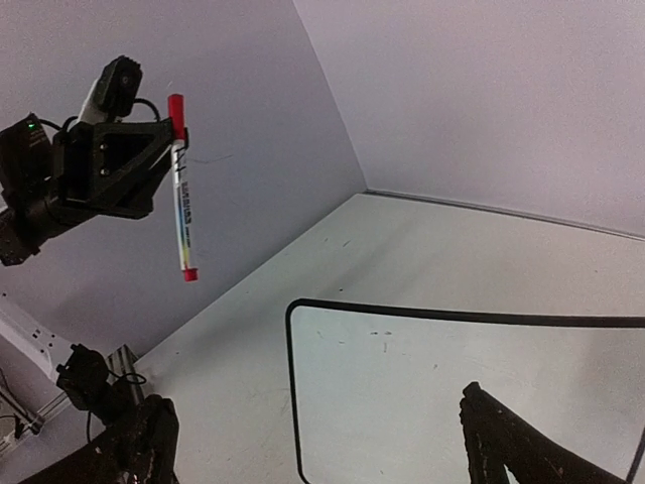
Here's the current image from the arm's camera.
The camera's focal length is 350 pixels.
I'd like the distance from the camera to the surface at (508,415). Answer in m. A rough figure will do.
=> around 0.07 meters
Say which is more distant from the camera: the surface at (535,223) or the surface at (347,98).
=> the surface at (347,98)
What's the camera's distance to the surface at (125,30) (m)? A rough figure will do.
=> around 0.54 meters
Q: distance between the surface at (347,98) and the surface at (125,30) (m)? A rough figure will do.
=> around 0.55 meters
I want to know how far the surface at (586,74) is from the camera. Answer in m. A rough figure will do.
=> around 0.36 meters
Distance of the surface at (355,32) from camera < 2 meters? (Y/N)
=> Y
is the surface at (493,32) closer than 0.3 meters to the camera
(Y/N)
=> N
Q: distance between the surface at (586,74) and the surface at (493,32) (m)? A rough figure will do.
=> around 0.17 meters
